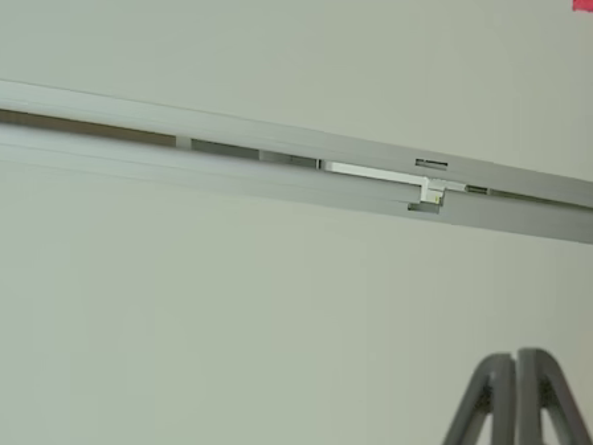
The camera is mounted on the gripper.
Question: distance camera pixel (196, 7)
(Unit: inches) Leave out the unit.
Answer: 28.6

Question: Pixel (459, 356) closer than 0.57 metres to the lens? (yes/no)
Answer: no

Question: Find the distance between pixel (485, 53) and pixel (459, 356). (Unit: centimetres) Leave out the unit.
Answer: 37.9

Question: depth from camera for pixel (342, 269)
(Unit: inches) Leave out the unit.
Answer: 31.9

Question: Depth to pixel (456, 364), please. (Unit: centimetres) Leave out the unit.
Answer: 82.9

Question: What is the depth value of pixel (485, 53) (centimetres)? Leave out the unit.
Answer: 67.4

